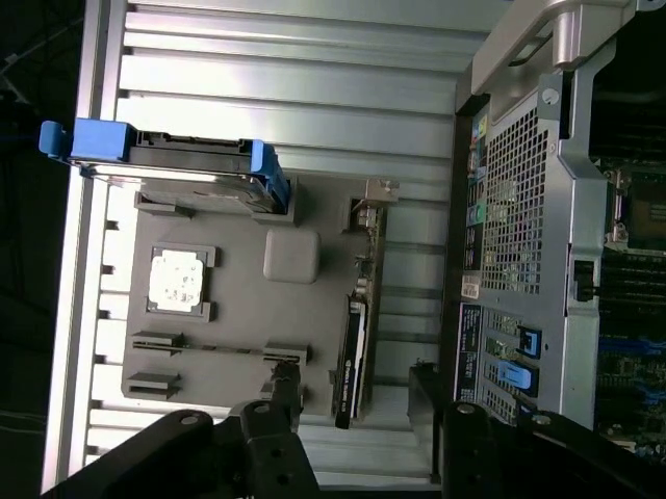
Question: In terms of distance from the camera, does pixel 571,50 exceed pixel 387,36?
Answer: nope

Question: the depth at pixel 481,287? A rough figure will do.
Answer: 31 centimeters

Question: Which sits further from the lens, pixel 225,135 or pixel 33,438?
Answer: pixel 33,438

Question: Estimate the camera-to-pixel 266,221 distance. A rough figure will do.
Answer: 33 centimeters

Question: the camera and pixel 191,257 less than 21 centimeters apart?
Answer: nope

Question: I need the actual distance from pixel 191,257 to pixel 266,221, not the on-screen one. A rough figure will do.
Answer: 7 centimeters

